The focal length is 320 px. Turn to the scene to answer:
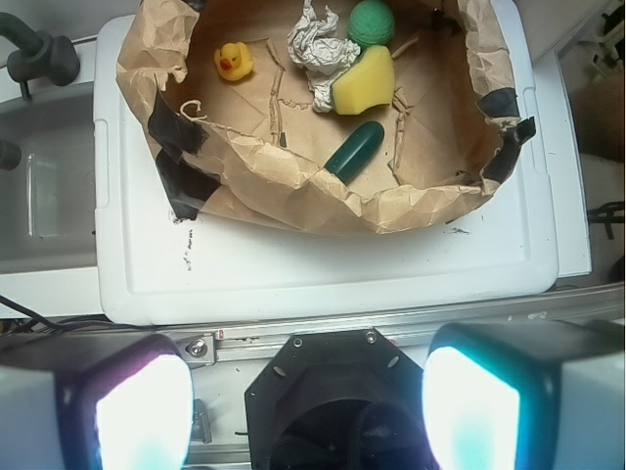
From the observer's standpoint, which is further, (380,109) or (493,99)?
(380,109)

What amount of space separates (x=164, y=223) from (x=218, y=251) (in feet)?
0.180

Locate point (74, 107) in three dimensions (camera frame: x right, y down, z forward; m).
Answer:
(-0.216, -0.129, 0.297)

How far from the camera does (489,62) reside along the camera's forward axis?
186 mm

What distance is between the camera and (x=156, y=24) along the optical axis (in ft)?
0.627

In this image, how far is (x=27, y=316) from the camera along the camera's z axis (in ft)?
0.935

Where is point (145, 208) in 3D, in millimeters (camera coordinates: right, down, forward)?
(-137, -29, 287)

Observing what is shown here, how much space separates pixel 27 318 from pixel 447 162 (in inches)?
16.35

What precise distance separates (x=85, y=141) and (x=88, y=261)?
11.4cm

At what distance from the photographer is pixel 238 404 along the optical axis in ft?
0.906

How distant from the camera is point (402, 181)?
0.938 ft

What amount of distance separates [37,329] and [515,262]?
1.462ft

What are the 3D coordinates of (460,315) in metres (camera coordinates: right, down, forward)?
(0.144, 0.067, 0.280)

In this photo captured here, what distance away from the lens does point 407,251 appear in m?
0.283

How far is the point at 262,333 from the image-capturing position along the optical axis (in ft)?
0.917

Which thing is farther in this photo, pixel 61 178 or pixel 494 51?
pixel 61 178

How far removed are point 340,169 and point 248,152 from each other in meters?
0.110

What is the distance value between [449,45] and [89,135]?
341 millimetres

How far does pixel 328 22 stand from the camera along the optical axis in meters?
0.258

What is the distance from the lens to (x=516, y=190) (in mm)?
285

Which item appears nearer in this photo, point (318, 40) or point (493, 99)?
point (493, 99)
